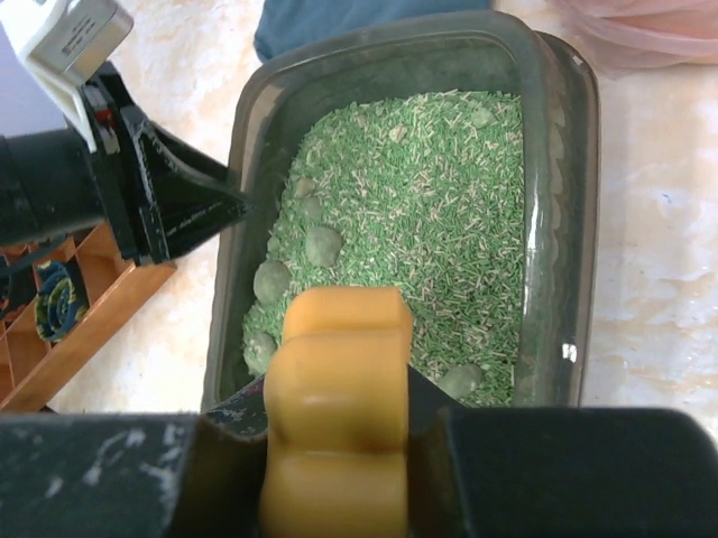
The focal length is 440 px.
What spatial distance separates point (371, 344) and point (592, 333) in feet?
0.859

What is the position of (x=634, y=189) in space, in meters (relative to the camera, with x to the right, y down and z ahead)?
(0.181, -0.054, 0.286)

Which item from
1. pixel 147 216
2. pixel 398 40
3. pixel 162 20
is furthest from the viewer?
pixel 162 20

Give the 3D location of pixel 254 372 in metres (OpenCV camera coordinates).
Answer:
(-0.084, 0.080, 0.352)

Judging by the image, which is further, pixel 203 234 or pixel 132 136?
pixel 203 234

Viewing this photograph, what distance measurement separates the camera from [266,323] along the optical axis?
0.352m

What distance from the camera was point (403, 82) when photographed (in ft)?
1.086

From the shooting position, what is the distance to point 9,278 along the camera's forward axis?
592 millimetres

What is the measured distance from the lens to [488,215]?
30.8 cm

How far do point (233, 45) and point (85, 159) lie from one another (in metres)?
0.346

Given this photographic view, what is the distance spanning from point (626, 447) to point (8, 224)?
277 millimetres

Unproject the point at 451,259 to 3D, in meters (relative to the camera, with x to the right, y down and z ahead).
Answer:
(0.066, -0.009, 0.312)

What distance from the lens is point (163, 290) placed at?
0.498 m

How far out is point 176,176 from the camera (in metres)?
0.257

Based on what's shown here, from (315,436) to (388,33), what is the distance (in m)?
0.281

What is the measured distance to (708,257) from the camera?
0.856ft

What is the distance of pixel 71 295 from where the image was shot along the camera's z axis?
0.476 m

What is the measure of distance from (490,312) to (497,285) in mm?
19

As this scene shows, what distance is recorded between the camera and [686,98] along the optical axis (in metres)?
0.280

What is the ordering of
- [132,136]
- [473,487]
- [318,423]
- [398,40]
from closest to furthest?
1. [473,487]
2. [318,423]
3. [132,136]
4. [398,40]

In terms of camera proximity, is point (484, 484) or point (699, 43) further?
point (699, 43)

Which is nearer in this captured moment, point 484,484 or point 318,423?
point 484,484

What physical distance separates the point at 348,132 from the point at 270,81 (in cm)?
7.5
